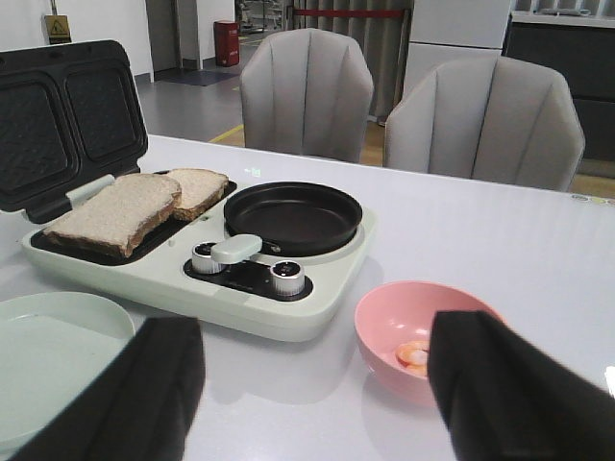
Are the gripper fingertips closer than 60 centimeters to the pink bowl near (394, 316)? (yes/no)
Yes.

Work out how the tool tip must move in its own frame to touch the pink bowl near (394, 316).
7.9 centimeters right, 17.2 centimeters down, 29.0 centimeters forward.

